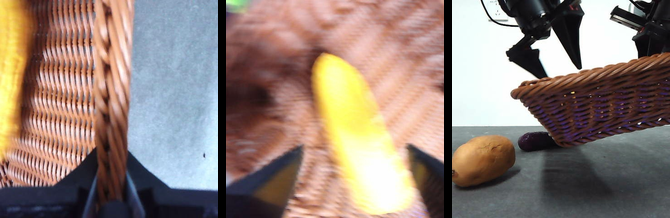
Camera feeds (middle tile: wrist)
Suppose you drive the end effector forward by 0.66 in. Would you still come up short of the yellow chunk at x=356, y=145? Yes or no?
yes
